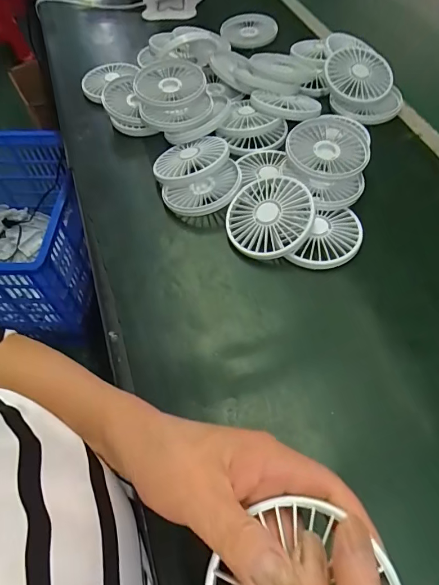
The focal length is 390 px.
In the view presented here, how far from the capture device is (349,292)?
35.8cm

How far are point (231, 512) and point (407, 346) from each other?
225 millimetres

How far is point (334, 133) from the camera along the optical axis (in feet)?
1.475

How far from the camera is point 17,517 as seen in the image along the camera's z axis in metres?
0.172

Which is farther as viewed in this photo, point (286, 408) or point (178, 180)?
point (178, 180)

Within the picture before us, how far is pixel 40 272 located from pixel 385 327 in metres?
0.719

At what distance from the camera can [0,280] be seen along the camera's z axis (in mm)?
859

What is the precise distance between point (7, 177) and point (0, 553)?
1138mm

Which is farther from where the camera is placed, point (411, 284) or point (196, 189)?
point (196, 189)

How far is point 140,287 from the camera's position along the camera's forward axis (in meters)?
0.376

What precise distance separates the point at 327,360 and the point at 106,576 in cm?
21.2

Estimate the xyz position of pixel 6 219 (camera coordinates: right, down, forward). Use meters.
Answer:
(-0.645, -0.222, 1.191)

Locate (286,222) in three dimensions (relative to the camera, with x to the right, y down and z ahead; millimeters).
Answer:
(66, -69, 388)

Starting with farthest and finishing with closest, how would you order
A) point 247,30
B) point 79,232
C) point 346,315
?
1. point 79,232
2. point 247,30
3. point 346,315

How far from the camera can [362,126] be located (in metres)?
0.480

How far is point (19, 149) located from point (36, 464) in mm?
1027

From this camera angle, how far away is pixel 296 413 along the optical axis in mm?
305

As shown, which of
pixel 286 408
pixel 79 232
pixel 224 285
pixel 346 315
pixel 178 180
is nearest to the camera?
pixel 286 408

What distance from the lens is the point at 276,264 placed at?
388mm

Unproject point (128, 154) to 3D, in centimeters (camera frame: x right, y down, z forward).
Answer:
(-11.9, -18.0, 51.3)

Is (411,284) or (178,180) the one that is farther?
(178,180)

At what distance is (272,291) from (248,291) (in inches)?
0.91

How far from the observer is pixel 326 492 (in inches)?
7.60
